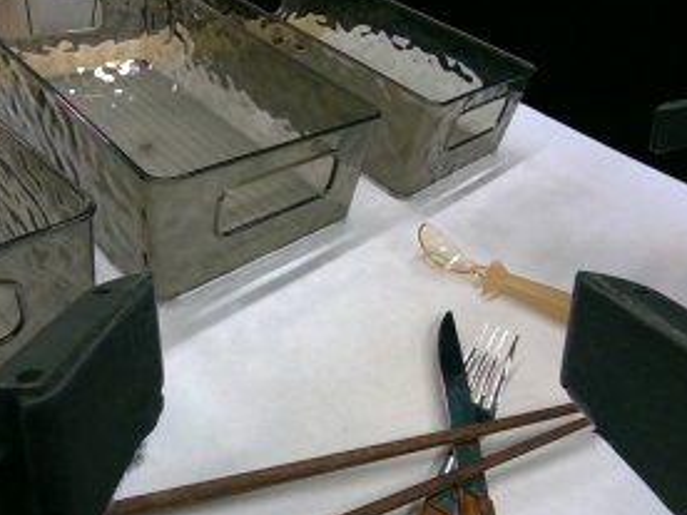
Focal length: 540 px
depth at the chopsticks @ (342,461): 8.6 in
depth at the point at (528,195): 17.3 in
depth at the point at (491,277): 13.2 in
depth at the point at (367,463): 9.0 in
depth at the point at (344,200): 13.4 in
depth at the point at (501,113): 17.1 in
